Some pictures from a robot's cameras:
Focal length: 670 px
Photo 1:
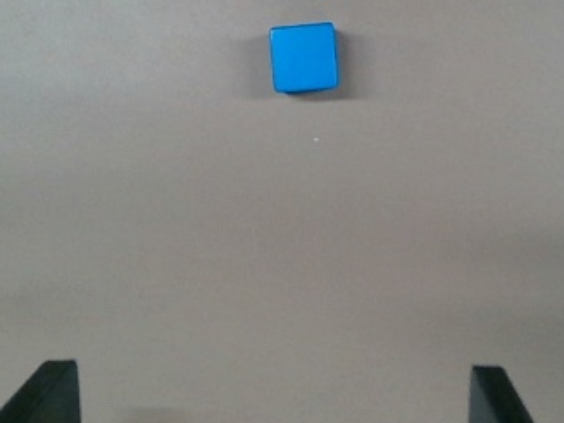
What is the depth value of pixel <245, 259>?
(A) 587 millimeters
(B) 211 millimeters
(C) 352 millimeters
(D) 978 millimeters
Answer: A
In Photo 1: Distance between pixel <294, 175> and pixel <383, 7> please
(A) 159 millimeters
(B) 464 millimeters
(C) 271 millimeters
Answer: A
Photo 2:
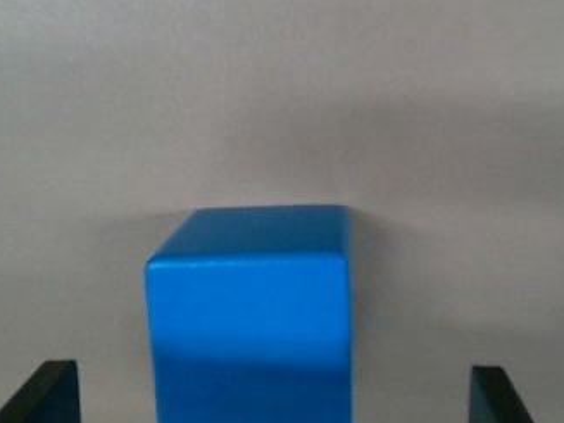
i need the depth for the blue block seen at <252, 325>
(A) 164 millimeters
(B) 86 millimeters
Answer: A
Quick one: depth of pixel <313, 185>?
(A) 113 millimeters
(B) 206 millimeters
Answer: B
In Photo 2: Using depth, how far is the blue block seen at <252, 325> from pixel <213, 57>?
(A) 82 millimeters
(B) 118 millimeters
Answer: A
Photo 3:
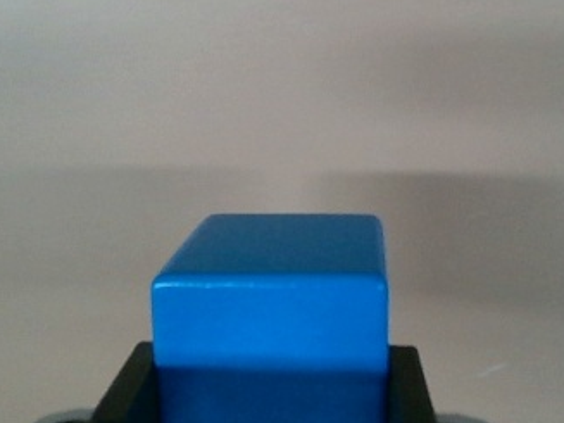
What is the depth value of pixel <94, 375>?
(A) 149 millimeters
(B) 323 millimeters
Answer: B
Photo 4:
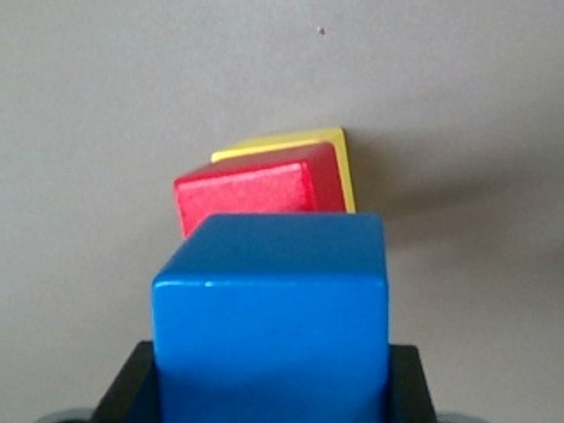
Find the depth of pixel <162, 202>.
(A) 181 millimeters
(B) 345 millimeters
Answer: B
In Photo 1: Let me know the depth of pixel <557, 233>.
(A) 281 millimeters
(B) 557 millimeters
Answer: B
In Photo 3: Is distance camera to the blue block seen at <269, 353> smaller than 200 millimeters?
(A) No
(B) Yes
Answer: B
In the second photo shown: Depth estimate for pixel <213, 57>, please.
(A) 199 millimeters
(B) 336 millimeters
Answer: A
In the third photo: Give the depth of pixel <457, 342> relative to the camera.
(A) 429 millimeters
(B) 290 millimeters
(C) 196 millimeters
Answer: B
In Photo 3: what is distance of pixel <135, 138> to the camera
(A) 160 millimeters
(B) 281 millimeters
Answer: B
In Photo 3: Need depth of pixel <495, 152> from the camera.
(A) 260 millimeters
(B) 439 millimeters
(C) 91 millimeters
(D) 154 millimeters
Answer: A
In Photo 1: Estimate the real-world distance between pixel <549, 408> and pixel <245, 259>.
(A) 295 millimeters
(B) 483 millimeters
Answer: A
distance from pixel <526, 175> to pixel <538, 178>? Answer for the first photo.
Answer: 11 millimeters
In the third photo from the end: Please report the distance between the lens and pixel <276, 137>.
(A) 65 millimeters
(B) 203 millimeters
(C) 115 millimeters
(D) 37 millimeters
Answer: B
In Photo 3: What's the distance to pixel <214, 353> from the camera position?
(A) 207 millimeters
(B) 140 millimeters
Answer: B
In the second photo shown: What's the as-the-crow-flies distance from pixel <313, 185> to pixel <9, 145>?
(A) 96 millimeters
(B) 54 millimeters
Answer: A
